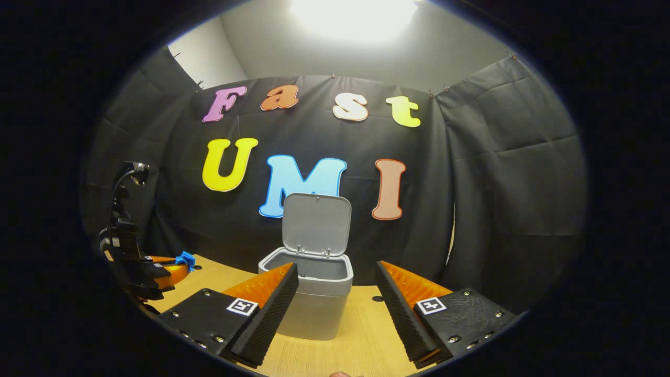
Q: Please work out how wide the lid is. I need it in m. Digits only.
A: 0.201
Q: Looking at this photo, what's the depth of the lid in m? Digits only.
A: 0.472
